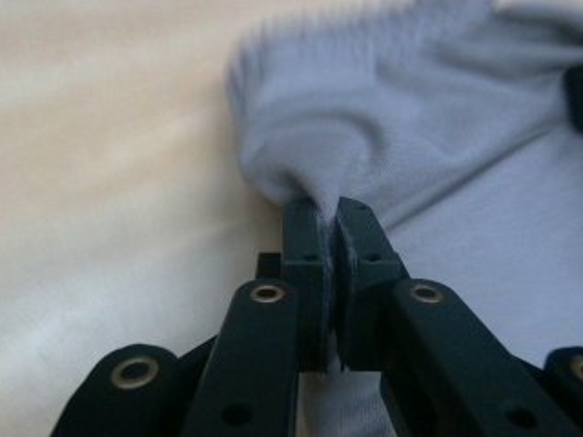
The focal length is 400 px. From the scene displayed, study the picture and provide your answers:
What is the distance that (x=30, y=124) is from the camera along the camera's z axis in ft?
0.562

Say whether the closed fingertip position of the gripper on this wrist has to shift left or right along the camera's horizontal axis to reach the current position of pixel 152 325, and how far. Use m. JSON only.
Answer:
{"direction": "left", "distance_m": 0.057}

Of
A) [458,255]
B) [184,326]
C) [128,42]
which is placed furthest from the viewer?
[128,42]

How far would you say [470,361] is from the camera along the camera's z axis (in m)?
0.057

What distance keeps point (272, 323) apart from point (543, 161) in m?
0.167

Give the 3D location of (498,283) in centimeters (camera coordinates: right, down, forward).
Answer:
(8.6, 2.7, 16.5)

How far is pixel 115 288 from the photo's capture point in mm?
142

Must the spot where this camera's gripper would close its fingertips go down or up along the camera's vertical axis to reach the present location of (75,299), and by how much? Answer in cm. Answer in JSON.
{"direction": "down", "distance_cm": 2.1}

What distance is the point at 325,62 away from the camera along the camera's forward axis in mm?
161

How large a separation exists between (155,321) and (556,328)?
6.17 inches

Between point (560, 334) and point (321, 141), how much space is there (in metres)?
0.125

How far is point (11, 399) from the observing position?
0.401ft

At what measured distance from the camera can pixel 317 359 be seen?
0.272ft

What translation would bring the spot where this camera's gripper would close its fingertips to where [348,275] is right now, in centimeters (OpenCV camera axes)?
(0.4, 0.4, -3.2)

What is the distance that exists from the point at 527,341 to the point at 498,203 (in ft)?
0.188

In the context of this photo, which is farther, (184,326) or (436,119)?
(436,119)

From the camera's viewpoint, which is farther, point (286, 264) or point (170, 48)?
point (170, 48)

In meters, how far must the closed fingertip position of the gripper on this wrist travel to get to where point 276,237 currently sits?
0.046

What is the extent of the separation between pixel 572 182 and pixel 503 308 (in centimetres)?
6.9

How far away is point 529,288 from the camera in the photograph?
0.166 meters

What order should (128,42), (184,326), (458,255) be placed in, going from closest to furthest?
(184,326) < (458,255) < (128,42)

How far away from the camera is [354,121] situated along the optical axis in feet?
0.478

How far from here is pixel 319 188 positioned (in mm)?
111

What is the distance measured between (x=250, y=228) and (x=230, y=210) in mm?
12

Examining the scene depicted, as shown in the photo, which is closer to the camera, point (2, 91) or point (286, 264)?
point (286, 264)

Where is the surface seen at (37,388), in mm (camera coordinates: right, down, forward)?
(-81, 55, 124)

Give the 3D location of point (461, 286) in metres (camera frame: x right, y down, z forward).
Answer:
(0.069, 0.028, 0.161)
